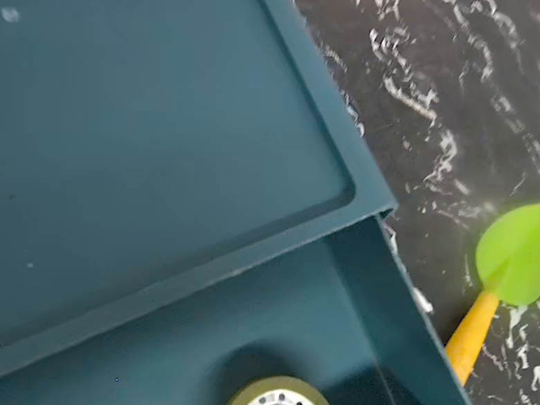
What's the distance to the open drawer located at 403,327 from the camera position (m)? Its depth is about 0.171 m.
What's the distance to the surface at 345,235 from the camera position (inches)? About 7.6 in from the camera.
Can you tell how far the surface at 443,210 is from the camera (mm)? That's 412 mm.
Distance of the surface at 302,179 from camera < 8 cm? nope
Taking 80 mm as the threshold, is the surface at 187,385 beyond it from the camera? yep
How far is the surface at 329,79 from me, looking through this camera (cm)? Somewhere near 16.8 cm.
